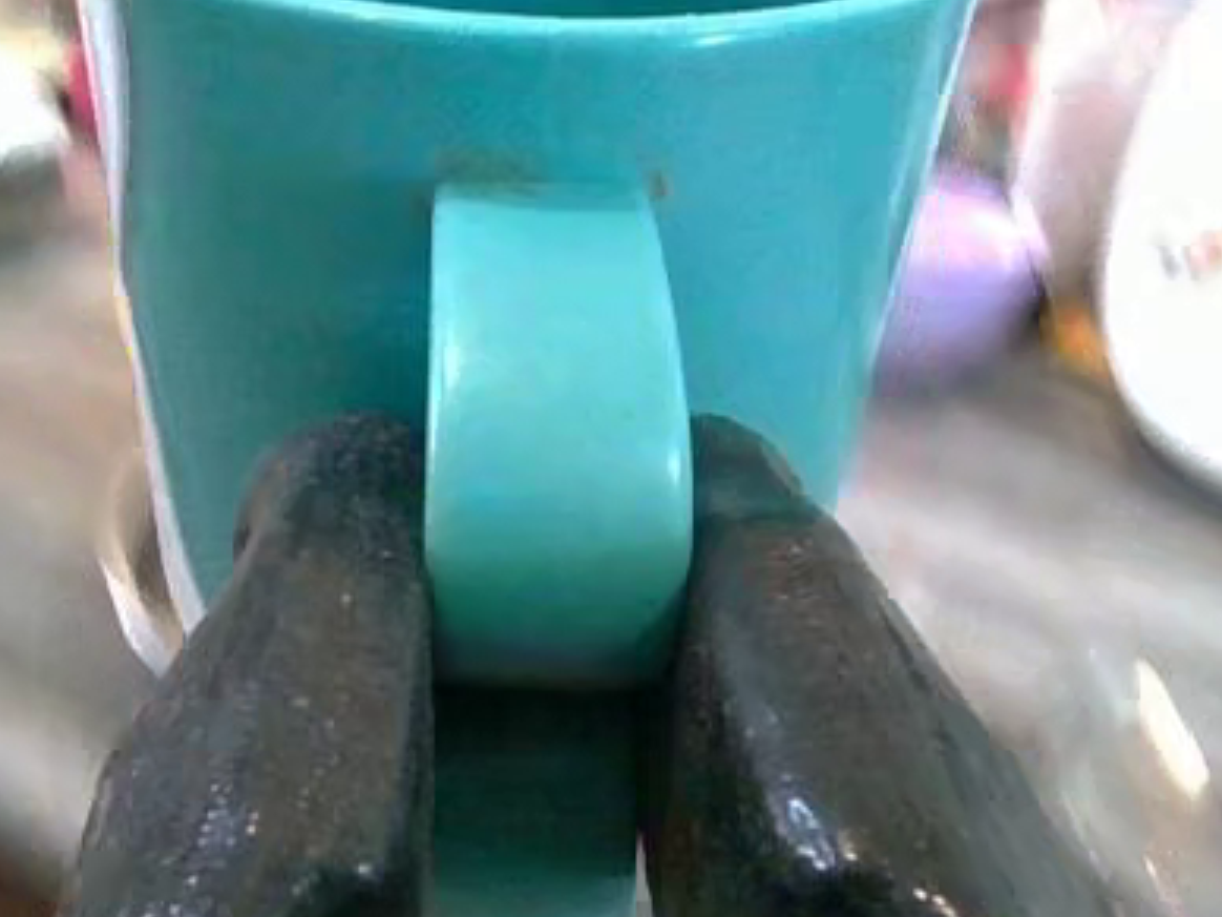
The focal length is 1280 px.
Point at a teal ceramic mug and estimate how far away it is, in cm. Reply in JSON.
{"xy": [530, 133], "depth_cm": 8.6}
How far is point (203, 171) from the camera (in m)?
0.097
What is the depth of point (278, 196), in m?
0.094
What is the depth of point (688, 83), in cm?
8.6
